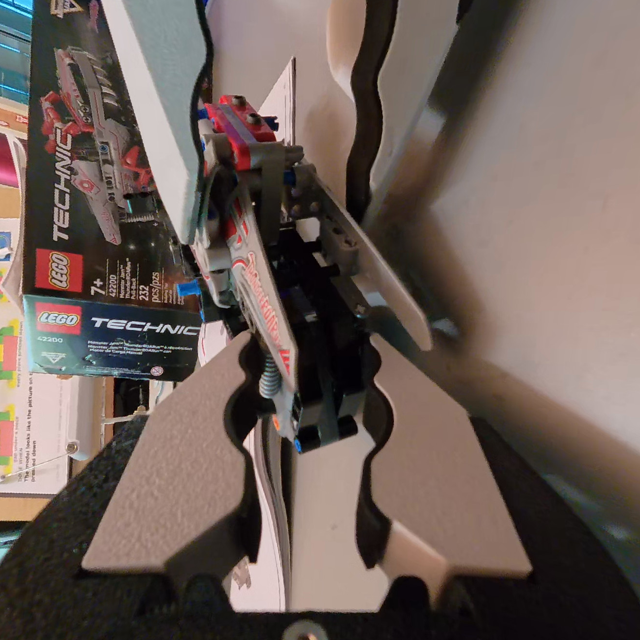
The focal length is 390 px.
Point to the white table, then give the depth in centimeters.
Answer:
(599, 164), 10.2 centimeters

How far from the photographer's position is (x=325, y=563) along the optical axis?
0.17m

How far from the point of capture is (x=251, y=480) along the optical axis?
2.83 inches

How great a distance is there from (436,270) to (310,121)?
134 millimetres

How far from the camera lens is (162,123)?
0.350 ft

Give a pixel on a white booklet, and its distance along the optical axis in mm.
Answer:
[281,103], 264 mm

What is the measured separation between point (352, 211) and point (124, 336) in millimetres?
272

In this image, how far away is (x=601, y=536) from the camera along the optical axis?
0.283 ft

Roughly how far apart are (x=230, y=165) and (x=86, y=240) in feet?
0.79

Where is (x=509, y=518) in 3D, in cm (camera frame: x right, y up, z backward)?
(3.4, -3.6, -6.7)

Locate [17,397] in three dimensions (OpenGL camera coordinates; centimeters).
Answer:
(-30.9, -8.1, -38.1)

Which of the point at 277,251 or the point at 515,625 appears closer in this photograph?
the point at 515,625

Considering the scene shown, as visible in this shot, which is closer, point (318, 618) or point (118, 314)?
point (318, 618)

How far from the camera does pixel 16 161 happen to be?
292 mm

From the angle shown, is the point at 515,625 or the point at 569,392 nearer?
the point at 515,625

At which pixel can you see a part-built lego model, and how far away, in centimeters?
[271,294], 11.3 centimeters

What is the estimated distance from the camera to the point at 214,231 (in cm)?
13.2

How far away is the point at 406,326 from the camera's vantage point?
0.400ft

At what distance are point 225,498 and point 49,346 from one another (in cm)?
32.8

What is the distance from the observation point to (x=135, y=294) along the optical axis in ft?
1.07
